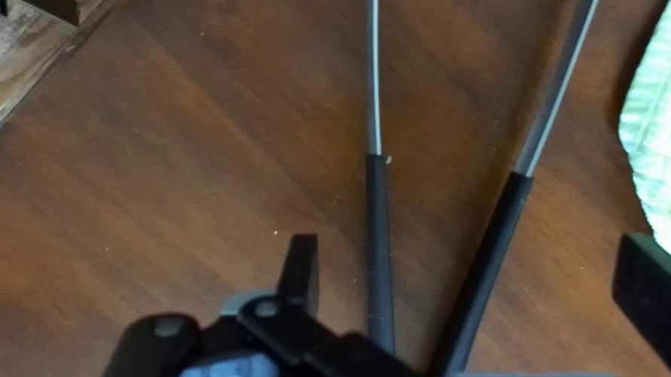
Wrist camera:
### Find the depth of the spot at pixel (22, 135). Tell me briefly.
Roughly 22.6 centimeters from the viewpoint.

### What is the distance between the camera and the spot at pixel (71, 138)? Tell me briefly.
Approximately 22.6 centimeters.

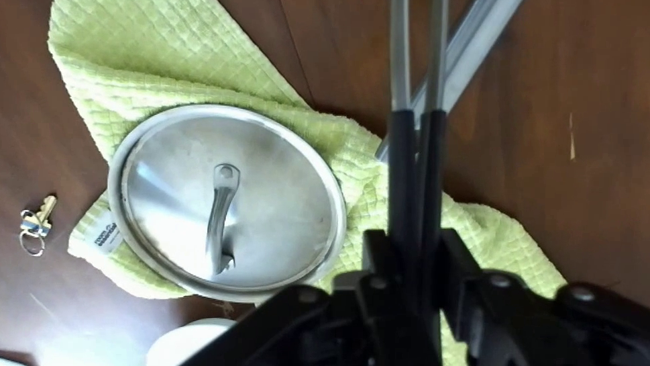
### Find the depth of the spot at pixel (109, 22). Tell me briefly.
Roughly 33.6 centimeters from the viewpoint.

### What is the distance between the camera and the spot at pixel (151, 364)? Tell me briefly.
Approximately 51.8 centimeters.

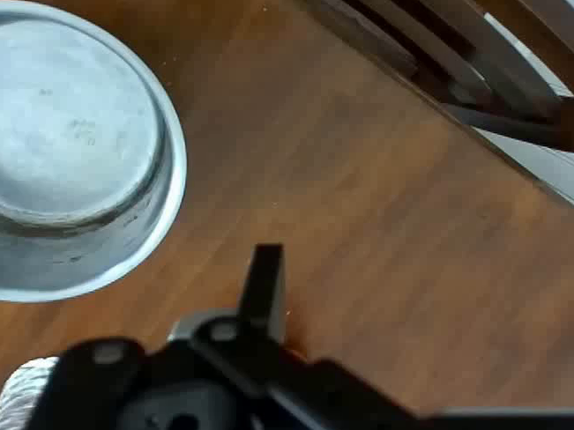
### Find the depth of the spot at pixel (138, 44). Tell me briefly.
Roughly 39.2 centimeters from the viewpoint.

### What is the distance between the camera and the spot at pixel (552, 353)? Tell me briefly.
Approximately 53.5 centimeters.

